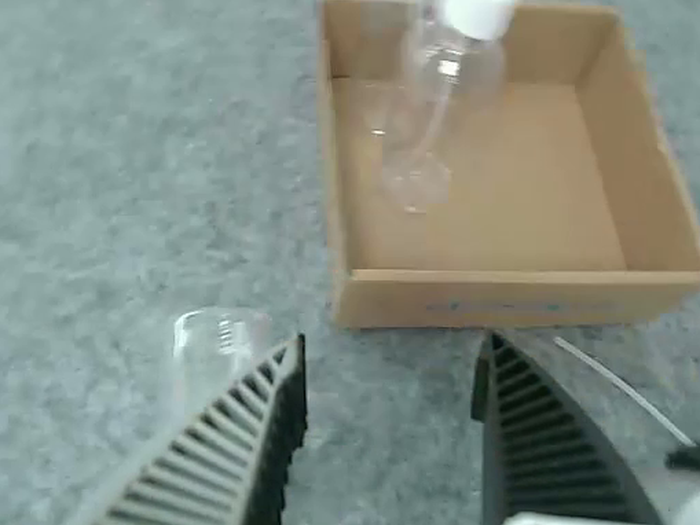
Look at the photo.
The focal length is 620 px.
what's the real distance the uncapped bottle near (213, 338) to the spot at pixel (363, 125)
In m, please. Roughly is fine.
About 0.14 m
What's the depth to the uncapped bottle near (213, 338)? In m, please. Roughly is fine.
About 0.26 m
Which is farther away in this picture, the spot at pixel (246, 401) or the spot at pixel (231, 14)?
The spot at pixel (231, 14)
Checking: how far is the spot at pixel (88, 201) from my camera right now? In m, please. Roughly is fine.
About 0.29 m
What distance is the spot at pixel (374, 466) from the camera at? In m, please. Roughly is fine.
About 0.24 m
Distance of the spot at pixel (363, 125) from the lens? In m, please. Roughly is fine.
About 0.32 m
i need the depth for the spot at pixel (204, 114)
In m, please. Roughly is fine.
About 0.31 m
